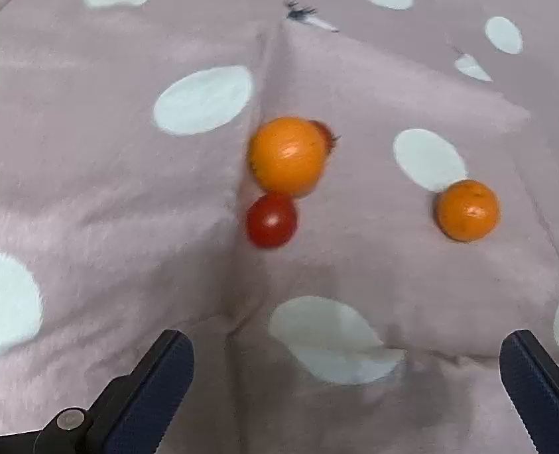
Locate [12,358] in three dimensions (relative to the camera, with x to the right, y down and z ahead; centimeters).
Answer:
(-11.8, 5.6, 14.3)

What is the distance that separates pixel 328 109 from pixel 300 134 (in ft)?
0.326

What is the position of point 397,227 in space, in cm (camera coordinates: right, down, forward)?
(7.8, 0.0, 26.1)

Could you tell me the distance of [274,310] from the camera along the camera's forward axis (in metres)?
0.196

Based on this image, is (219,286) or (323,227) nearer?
(219,286)

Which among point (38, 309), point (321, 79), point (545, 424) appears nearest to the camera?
point (545, 424)

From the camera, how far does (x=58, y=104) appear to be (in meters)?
0.240

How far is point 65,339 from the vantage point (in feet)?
0.512

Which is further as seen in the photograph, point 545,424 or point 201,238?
point 201,238

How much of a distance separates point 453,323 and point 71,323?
0.209 metres

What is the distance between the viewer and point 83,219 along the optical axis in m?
0.197

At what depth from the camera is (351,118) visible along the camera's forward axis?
31.2 cm

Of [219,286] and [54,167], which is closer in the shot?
[219,286]

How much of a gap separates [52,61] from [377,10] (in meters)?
0.383

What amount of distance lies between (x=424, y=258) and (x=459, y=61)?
294 millimetres

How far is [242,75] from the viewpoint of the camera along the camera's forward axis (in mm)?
262

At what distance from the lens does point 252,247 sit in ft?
0.718

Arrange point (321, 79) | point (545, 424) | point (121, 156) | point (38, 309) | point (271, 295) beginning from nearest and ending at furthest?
point (545, 424) → point (38, 309) → point (271, 295) → point (121, 156) → point (321, 79)

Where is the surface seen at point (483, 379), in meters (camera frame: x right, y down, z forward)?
(0.097, 0.076, 0.172)

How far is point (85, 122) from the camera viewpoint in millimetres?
238

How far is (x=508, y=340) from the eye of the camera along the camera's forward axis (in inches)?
3.87

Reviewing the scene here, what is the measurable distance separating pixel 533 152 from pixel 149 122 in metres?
0.331

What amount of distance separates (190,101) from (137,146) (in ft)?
0.160
